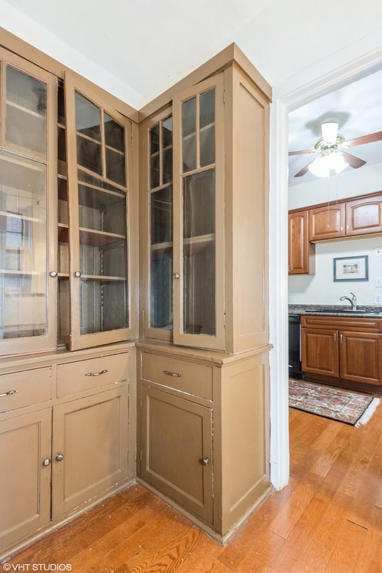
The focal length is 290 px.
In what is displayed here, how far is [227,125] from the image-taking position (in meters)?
1.44

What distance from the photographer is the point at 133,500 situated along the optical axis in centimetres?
162

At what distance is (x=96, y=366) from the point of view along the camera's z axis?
162 cm

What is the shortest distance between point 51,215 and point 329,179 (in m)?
3.81

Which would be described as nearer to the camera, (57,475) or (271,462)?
(57,475)

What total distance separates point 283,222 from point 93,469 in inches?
69.9

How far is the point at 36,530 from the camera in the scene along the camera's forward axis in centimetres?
135

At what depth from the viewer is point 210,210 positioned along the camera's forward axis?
1538mm

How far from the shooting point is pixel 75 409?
59.4 inches

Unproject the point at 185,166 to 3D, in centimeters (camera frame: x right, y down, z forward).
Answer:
(-3, -69, 164)

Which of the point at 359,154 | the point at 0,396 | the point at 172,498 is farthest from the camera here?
the point at 359,154

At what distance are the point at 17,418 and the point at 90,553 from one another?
69 cm

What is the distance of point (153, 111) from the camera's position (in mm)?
1847

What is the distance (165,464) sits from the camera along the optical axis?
5.32 feet

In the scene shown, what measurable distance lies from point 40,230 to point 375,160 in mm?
3908

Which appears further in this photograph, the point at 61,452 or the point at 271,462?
the point at 271,462

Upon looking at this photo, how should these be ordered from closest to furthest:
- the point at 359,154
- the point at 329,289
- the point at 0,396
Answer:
the point at 0,396 → the point at 359,154 → the point at 329,289

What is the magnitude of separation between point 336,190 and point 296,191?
59cm

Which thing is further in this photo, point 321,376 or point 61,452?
point 321,376

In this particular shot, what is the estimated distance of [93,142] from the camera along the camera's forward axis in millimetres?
1722

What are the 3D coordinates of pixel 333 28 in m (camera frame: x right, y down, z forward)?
(0.73, -1.31, 1.45)

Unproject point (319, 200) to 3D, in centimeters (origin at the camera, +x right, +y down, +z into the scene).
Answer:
(185, -124, 413)

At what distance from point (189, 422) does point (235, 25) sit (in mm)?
2226
